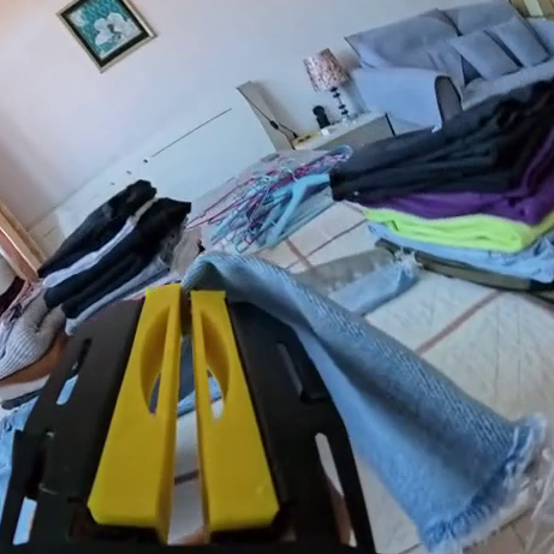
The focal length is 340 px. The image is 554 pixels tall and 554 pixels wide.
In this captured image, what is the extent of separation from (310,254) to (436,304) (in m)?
0.358

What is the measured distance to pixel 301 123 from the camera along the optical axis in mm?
2441

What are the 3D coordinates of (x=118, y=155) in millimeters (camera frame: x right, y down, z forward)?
(-1105, -928, 2219)

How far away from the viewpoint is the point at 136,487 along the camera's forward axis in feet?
0.177

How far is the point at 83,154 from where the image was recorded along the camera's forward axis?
2.145m

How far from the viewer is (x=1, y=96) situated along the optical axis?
179.5cm

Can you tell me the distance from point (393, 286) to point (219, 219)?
802mm

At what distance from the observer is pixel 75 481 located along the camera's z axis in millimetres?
50

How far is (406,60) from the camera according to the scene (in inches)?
82.73

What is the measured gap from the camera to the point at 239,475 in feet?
0.200

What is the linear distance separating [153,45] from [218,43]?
45.3 cm

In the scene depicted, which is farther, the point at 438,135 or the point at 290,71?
the point at 290,71

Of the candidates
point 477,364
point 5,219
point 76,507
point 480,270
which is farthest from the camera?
point 5,219

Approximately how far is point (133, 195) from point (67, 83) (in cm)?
209.0

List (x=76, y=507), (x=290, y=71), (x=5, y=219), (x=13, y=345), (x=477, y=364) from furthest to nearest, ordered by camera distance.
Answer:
(x=290, y=71) > (x=5, y=219) > (x=13, y=345) > (x=477, y=364) > (x=76, y=507)

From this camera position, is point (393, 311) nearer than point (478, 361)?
No

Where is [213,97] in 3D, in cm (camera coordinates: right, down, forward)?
(-39.3, -129.1, 224.1)

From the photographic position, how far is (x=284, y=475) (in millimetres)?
62

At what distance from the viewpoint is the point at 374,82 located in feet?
6.702

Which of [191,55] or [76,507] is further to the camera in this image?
[191,55]

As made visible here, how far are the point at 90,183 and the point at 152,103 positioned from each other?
2.422ft

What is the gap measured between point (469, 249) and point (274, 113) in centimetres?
227.2

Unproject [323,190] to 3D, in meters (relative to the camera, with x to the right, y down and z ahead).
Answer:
(0.153, -0.274, 1.074)
